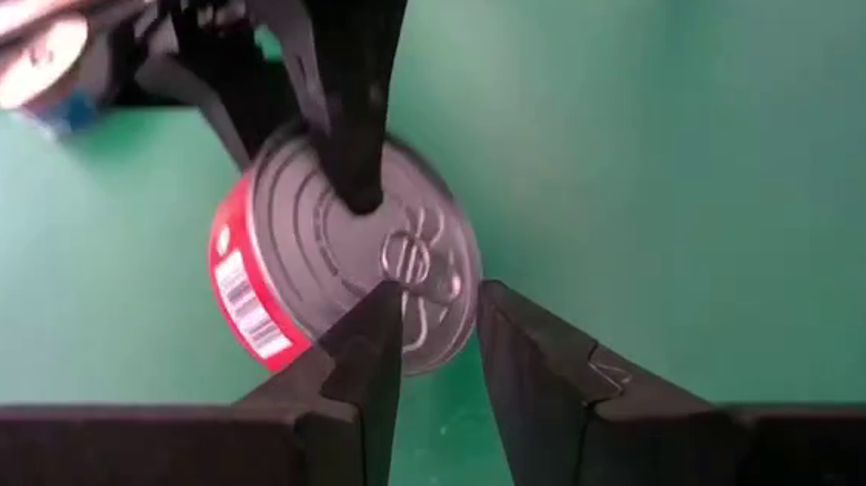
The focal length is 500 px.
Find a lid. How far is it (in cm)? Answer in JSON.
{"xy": [46, 57], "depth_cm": 36.8}
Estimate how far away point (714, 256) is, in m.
0.182
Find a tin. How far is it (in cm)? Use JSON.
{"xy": [300, 256], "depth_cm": 13.2}
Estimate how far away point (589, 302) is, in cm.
18.9
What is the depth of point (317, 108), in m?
0.144
